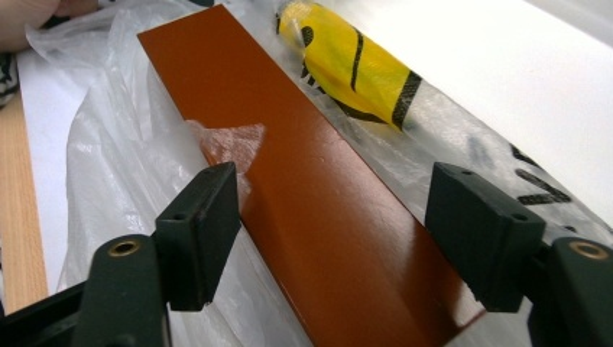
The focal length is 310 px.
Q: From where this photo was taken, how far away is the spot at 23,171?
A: about 8.4 in
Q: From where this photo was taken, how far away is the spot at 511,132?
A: about 7.2 in
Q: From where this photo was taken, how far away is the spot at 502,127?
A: about 7.3 in
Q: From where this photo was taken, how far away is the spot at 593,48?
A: about 8.6 in
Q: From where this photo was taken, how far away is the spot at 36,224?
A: about 7.5 in
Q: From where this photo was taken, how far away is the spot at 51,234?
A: about 7.1 in
